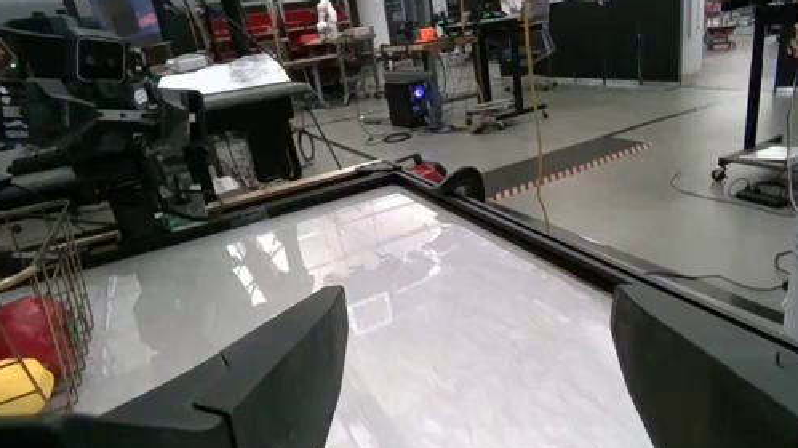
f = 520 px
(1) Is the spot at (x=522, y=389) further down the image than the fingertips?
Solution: Yes.
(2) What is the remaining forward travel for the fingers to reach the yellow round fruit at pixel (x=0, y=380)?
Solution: 19.7cm.
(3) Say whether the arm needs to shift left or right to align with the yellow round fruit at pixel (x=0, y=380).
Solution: Hmm, left.
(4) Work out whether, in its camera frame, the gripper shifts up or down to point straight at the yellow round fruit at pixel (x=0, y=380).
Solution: Shift down, then it points at the yellow round fruit at pixel (x=0, y=380).
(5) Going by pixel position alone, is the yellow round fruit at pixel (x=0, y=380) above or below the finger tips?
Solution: In the photo, the yellow round fruit at pixel (x=0, y=380) is below the finger tips.
